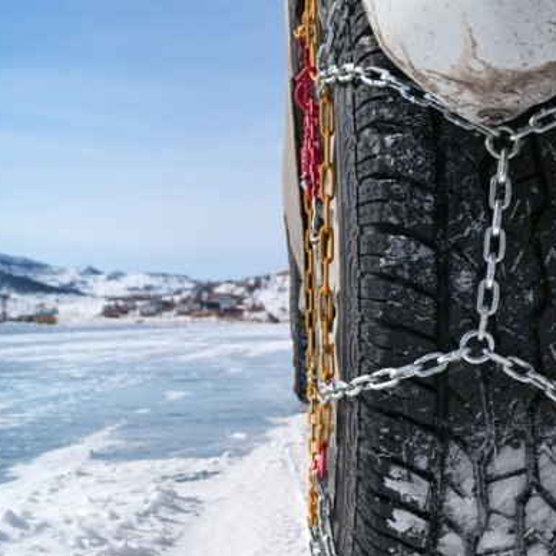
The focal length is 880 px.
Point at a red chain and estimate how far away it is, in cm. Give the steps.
Pixel: (308, 125)
Opposite edges: (303, 36), (311, 201)
Size in the image = √((311 − 303)² + (201 − 36)²) = 165 px
Real size ≈ 17.3 cm
Depth = focal length × real size / size in the image = 880 × 17.3 / 165 = 92.3 cm
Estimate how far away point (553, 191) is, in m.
0.70
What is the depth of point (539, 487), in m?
0.72
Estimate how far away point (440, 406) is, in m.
0.71
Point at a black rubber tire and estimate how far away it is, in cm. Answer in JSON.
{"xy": [465, 429], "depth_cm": 71.3}
